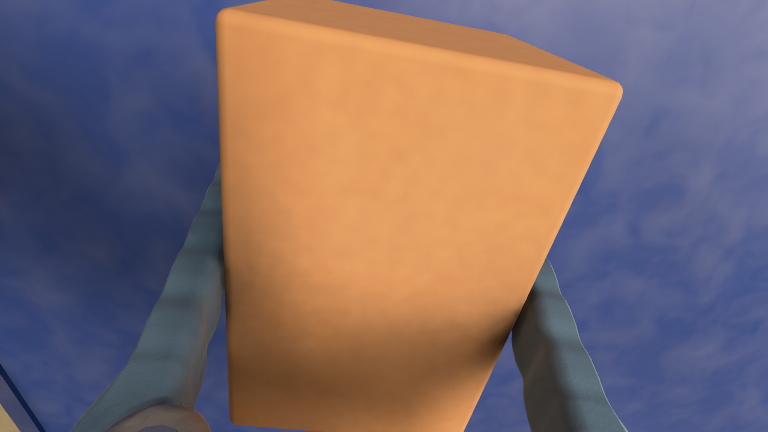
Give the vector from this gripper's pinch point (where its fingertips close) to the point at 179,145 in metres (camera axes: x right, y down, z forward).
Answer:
(-0.137, -0.041, 0.097)

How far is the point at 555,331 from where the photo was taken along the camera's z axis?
0.352 ft

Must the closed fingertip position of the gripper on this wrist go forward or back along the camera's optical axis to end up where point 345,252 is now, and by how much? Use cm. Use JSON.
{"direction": "back", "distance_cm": 6.9}

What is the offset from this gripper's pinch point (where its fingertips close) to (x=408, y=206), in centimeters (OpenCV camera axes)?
(1.0, 0.5, -7.6)

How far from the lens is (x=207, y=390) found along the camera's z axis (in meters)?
0.41

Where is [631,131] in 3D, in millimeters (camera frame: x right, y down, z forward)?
(172, -59, 276)

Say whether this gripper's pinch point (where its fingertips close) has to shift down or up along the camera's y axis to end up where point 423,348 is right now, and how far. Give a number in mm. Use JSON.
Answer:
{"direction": "down", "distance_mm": 50}

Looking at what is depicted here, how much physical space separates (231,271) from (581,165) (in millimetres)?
95

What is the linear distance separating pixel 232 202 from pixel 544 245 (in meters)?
0.08

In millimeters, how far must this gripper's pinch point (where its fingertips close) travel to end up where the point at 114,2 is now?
197

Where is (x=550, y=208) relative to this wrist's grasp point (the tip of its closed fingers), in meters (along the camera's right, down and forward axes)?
(0.046, 0.006, -0.075)

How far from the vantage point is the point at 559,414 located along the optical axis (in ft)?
0.29

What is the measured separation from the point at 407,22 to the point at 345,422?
0.461 ft

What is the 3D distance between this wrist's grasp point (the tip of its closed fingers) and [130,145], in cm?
20.0

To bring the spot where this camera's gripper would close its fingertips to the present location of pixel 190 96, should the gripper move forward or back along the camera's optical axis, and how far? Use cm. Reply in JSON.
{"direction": "forward", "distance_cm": 8.1}

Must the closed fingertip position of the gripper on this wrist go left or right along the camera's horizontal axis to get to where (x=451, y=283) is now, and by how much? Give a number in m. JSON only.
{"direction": "right", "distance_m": 0.023}

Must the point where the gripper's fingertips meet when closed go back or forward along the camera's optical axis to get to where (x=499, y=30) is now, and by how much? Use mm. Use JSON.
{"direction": "forward", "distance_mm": 65}

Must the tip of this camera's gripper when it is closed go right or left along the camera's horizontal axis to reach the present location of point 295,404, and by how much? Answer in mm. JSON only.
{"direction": "left", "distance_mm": 28}

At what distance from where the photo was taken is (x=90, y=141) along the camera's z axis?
27.1cm

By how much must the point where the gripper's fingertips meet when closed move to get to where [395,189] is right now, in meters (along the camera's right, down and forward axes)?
(0.007, 0.001, -0.079)
